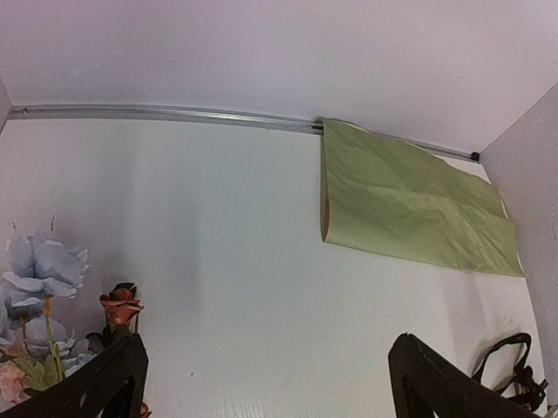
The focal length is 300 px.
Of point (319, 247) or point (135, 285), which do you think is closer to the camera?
point (135, 285)

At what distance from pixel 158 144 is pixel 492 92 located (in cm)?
68.7

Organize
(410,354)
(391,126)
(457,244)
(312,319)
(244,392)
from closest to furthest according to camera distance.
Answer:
(410,354)
(244,392)
(312,319)
(457,244)
(391,126)

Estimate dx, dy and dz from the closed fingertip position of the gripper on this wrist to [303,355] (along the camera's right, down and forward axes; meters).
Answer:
(0.040, 0.138, 0.242)

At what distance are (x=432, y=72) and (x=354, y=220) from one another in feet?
1.053

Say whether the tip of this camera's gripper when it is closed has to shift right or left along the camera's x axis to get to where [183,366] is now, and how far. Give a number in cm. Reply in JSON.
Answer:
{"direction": "left", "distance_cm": 10.0}

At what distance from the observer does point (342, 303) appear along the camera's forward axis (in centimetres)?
38.5

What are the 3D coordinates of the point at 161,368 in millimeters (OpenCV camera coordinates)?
(-123, 186, 283)

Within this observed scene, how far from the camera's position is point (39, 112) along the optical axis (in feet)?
1.300

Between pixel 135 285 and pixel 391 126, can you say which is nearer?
pixel 135 285

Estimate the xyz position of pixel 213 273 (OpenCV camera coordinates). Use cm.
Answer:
(-7.2, 8.7, 35.6)

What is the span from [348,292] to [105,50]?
0.505 m

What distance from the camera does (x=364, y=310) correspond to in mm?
388

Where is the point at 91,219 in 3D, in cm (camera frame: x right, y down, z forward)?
(-23.5, 2.1, 34.0)

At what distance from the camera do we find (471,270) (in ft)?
1.588

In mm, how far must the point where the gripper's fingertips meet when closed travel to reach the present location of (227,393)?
261

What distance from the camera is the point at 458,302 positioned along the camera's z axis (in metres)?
0.442

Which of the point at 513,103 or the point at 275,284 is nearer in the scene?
the point at 275,284

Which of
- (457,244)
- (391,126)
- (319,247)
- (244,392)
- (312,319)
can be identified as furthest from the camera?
(391,126)

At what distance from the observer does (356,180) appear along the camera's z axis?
0.485 m

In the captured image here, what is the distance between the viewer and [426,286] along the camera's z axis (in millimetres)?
438

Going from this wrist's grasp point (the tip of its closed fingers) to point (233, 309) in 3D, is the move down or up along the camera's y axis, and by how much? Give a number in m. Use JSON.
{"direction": "down", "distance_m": 0.076}

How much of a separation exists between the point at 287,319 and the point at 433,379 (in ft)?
0.996

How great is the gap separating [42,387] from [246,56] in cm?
48.8

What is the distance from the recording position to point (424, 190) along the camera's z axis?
1.682 ft

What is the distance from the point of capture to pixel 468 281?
0.472m

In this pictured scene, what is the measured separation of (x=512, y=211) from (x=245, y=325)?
2.417 ft
